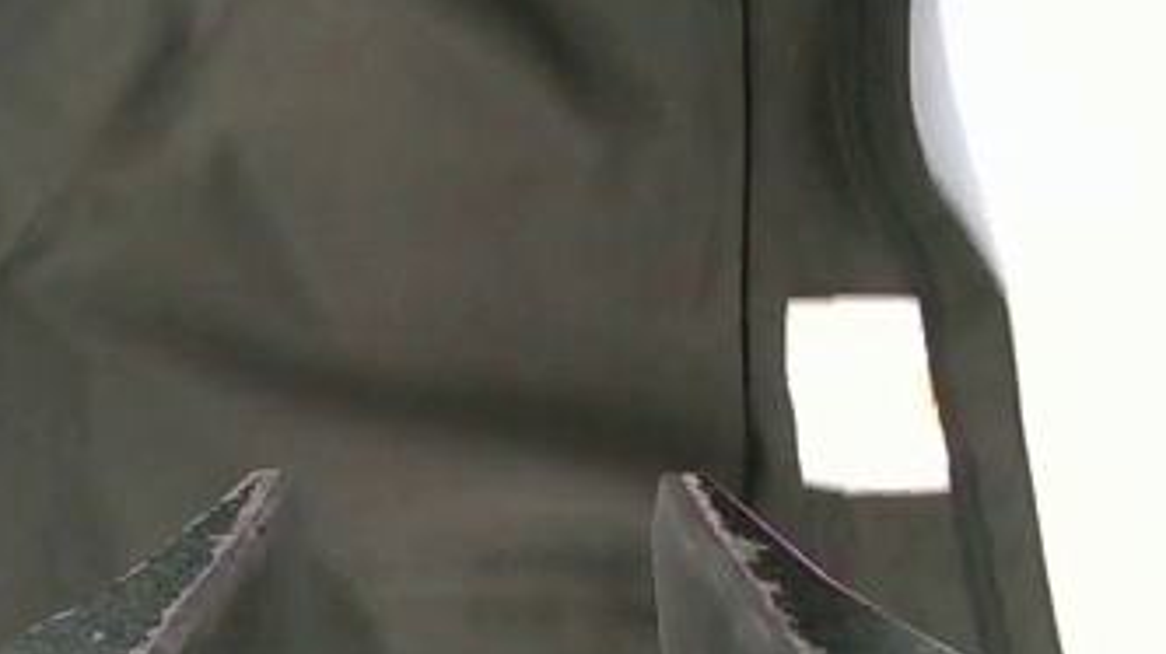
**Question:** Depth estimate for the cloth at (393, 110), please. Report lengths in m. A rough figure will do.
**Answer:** 0.25 metres

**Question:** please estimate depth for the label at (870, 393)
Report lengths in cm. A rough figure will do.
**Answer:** 24 centimetres

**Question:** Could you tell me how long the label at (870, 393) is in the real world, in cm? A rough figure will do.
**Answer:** 4 centimetres

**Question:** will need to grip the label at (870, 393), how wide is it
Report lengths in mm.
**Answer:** 24 millimetres

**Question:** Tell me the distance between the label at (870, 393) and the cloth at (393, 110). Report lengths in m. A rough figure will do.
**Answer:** 0.10 metres

